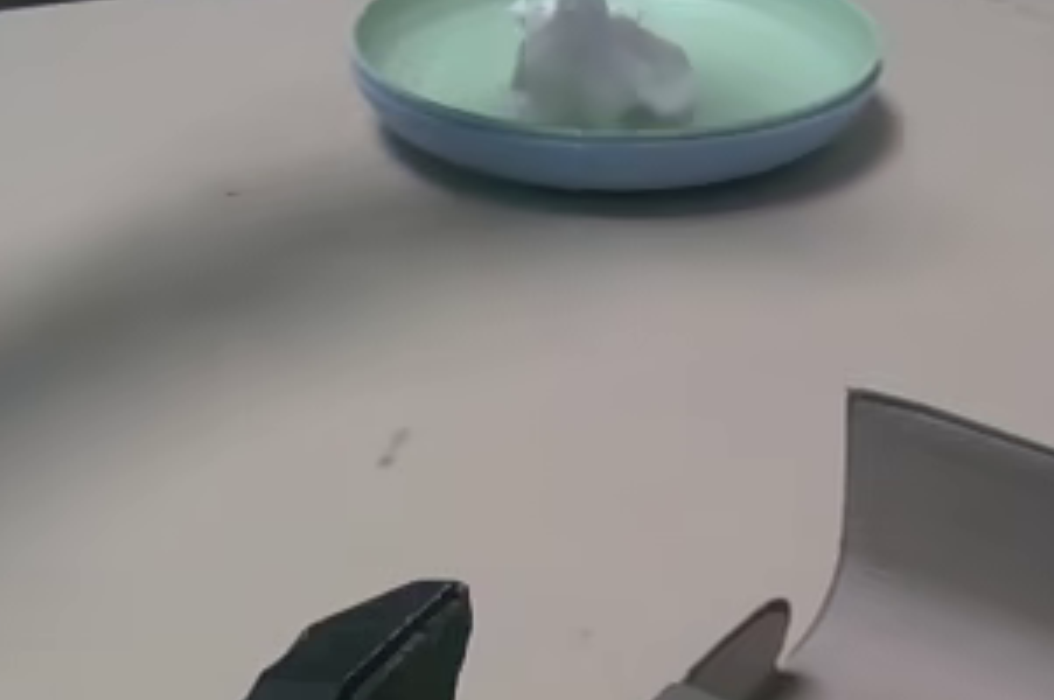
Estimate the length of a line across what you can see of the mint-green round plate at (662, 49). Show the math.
Real span ≈ 18.4 cm
Opposite edges: (355, 49), (880, 49)
Span in the image = 880 − 355 = 525 px
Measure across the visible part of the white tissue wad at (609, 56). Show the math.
Real span ≈ 5.5 cm
Opposite edges: (519, 56), (684, 56)
Span in the image = 684 − 519 = 165 px
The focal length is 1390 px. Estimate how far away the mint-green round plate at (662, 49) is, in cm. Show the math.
Distance from the camera = focal length × real span / span in the image = 1390 × 18.4 / 525 = 48.7 cm
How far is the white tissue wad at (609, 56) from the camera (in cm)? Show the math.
Distance from the camera = focal length × real span / span in the image = 1390 × 5.5 / 165 = 46.3 cm
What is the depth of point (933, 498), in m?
0.260
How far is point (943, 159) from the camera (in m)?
0.483
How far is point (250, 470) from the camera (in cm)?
31.3
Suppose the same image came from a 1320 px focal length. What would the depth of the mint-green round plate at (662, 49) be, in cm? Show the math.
Distance from the camera = focal length × real span / span in the image = 1320 × 18.4 / 525 = 46.3 cm
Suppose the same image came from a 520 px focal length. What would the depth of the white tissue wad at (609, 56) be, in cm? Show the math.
Distance from the camera = focal length × real span / span in the image = 520 × 5.5 / 165 = 17.3 cm
